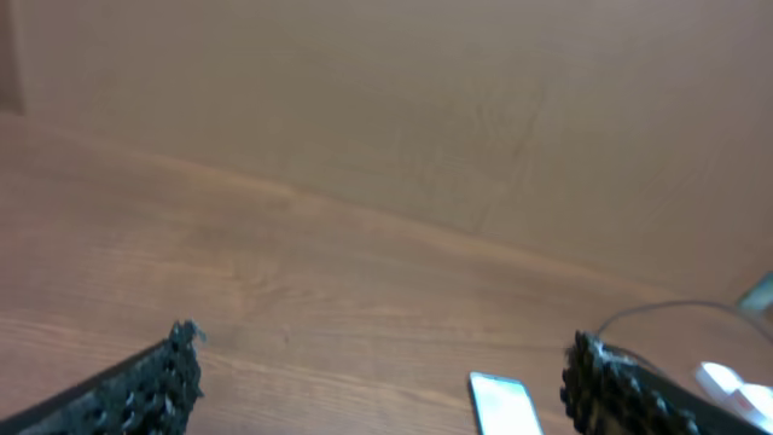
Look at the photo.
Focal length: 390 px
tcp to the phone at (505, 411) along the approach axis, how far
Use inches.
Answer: Close to 9.0 in.
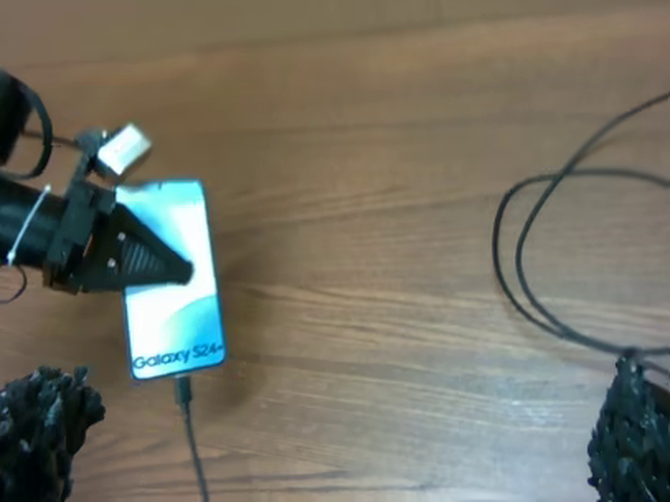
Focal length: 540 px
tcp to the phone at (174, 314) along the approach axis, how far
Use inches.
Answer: Close to 10.8 in.
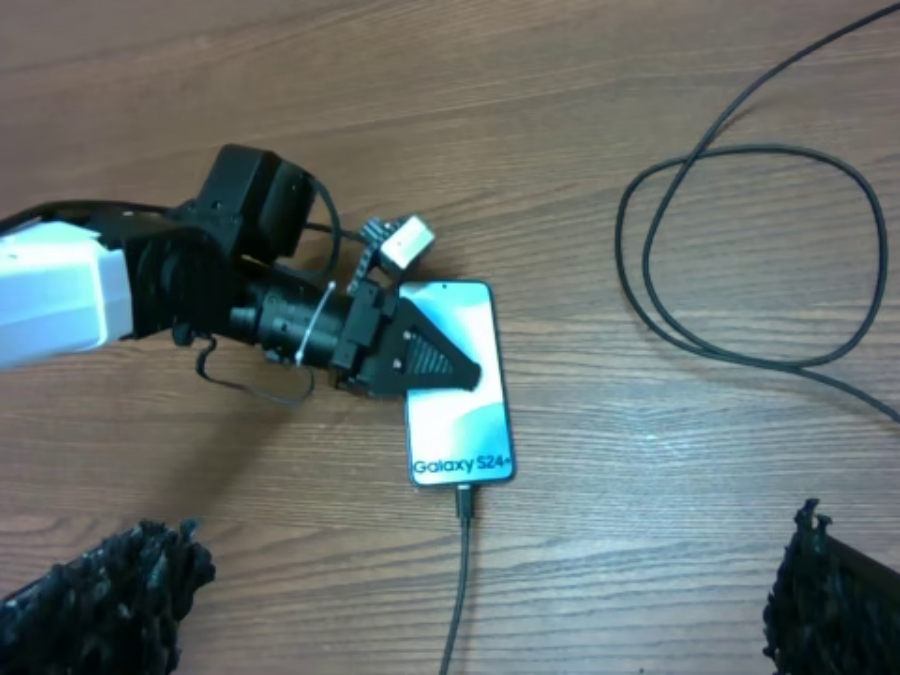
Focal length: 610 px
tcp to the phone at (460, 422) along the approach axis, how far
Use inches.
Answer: Close to 12.1 in.
